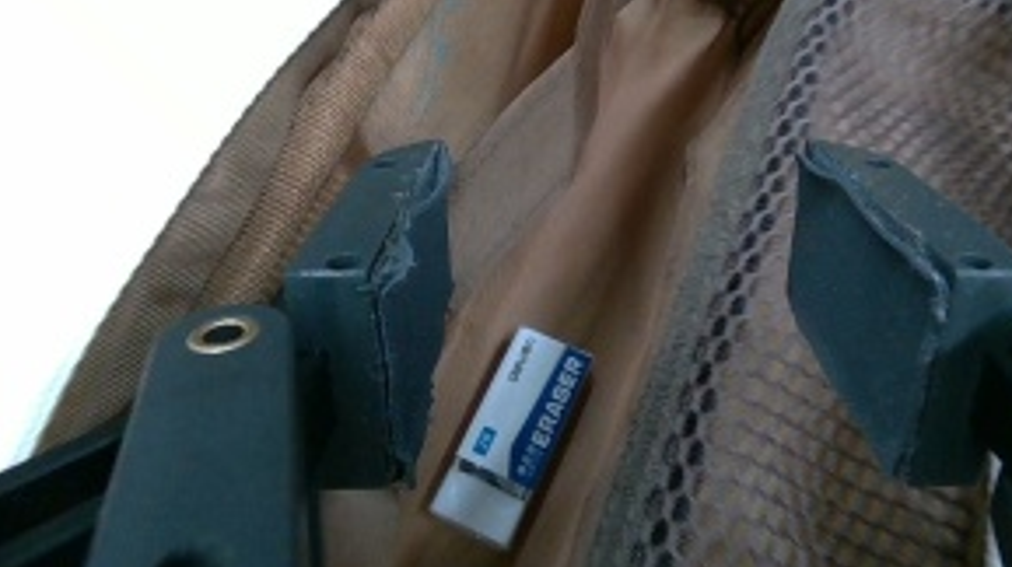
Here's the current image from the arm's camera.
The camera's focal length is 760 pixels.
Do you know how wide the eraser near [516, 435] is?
Approximately 2 centimeters

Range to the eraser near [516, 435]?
Approximately 16 centimeters

